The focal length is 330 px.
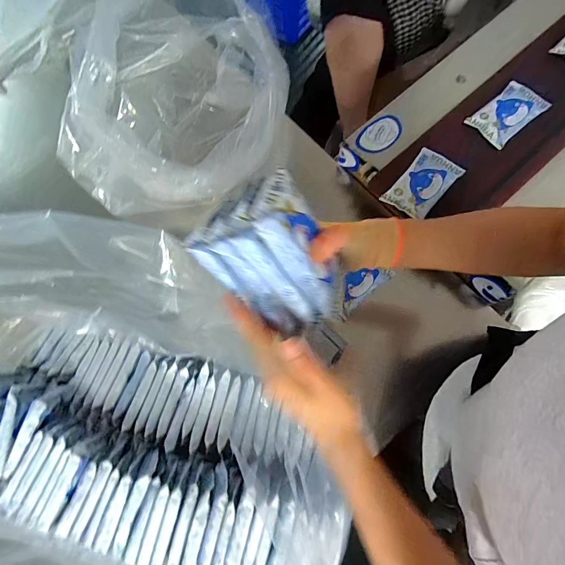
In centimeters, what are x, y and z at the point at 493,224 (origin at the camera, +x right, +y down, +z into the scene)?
(22.5, -6.2, 35.0)

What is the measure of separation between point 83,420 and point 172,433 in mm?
155

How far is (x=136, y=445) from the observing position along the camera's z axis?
53.0 cm

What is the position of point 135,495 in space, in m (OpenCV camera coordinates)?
(-0.201, 0.290, 0.446)

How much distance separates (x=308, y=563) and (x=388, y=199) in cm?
55.0

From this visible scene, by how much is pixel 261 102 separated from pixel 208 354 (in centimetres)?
54.1

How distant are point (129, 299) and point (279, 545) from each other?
39.2cm

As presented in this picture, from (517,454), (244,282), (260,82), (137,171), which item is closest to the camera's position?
(517,454)

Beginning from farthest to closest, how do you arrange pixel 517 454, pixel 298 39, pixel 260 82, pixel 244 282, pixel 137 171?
pixel 298 39
pixel 260 82
pixel 137 171
pixel 244 282
pixel 517 454

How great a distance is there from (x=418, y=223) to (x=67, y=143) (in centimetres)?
73.1

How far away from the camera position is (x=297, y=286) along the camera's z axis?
28.9 centimetres

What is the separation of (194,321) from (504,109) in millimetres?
702

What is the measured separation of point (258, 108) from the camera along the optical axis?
0.717 metres

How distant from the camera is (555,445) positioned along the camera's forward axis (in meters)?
0.189

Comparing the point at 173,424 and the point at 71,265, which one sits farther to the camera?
the point at 173,424

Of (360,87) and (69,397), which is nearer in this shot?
(69,397)

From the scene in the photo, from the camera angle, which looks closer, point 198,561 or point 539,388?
point 539,388

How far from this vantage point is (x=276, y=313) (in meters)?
0.310

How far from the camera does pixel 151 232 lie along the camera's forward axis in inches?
18.73

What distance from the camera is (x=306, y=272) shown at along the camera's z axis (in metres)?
0.279

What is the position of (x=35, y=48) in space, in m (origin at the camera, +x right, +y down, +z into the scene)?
(-0.599, -0.567, 0.792)

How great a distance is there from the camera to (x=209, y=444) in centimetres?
51.6

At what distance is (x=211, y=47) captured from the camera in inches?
33.38
